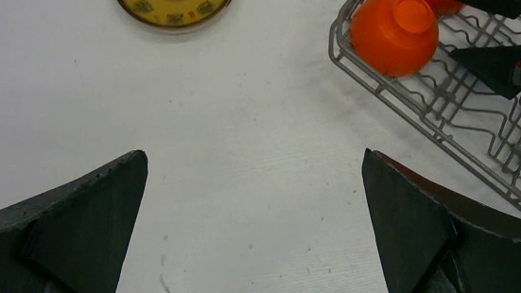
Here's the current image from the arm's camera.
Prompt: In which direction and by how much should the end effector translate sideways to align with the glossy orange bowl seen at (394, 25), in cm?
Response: Right by 15.0 centimetres

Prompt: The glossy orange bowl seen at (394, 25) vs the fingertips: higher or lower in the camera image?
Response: Higher

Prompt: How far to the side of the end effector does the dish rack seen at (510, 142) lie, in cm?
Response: Right by 31.2 centimetres

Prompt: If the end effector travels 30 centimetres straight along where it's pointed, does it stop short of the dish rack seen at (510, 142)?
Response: No

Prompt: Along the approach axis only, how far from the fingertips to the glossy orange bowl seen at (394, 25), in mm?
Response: 273 millimetres

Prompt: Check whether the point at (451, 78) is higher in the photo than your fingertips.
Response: Yes

